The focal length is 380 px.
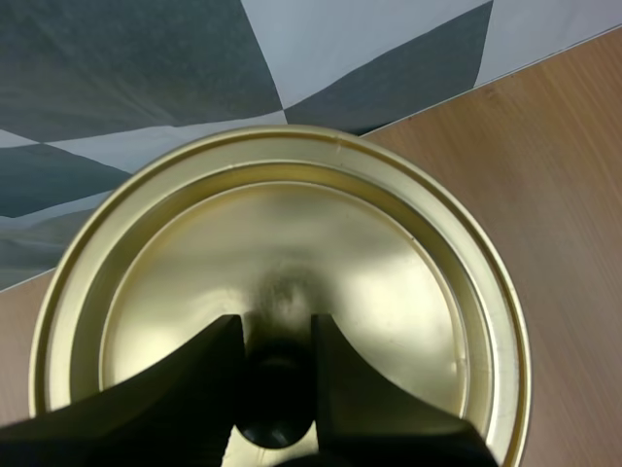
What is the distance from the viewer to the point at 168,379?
77mm

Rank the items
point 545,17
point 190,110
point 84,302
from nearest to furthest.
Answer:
point 84,302, point 190,110, point 545,17

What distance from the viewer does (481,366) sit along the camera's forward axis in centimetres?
13.9

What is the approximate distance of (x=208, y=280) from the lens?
0.491 feet

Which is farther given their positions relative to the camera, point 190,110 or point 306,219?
point 190,110

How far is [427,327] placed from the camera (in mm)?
147

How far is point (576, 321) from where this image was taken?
0.30m

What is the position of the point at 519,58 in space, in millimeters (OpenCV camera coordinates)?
(176, -152, 327)

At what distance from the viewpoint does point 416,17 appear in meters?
0.25

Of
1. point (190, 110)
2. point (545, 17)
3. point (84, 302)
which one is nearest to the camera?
point (84, 302)

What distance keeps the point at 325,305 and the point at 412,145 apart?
22.5cm

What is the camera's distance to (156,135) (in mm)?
268

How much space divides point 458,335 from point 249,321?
81 mm

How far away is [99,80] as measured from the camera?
21.1 centimetres

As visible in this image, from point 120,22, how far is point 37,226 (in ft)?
0.82

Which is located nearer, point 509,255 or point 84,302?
point 84,302

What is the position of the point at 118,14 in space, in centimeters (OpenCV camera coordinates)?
(-9.7, -10.6, 18.2)

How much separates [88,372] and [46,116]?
16.7cm

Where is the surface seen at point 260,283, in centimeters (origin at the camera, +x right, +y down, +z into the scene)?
(-2.2, 2.0, 14.9)

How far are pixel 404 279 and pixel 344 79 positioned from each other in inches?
6.99

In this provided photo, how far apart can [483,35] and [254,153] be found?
237 millimetres

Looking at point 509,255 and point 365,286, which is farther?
point 509,255

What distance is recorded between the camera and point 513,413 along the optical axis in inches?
5.19
